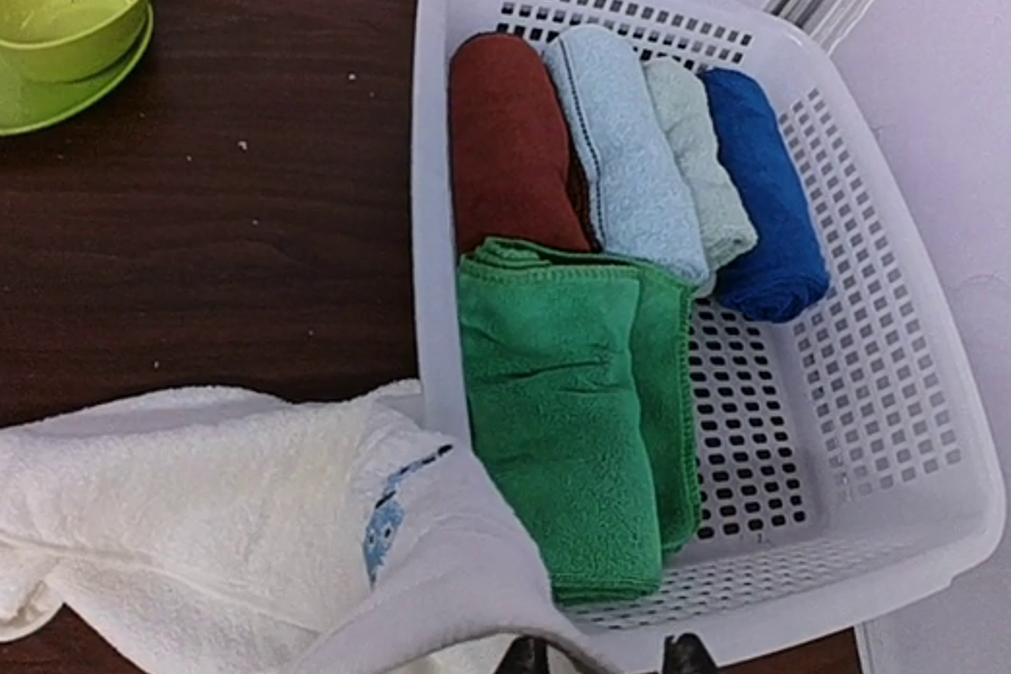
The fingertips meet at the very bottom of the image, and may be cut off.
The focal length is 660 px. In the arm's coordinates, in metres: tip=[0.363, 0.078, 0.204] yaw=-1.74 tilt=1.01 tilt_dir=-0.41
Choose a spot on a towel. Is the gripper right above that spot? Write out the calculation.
Towel: pixel (779, 277)
Going straight down, the gripper lands at: (608, 663)
Gap right in the image ~ 0.148 m
Gap up in the image ~ 0.190 m
Image right, in the arm's axes = (cos(yaw), sin(yaw)) = (cos(-1.74), sin(-1.74)) = (-0.168, -0.986)
Image up, in the arm's axes = (-sin(yaw), cos(yaw)) = (0.986, -0.168)
Move = gap right * image right + gap up * image up = 0.148 * (-0.168, -0.986) + 0.190 * (0.986, -0.168) = (0.162, -0.178) m
Goal = tip + move = (0.363, 0.078) + (0.162, -0.178) = (0.525, -0.100) m
Length of the move = sqrt(0.162**2 + (-0.178)**2) = 0.241 m
Lined up (within 0.02 m)? 0.241 >= 0.02, so no
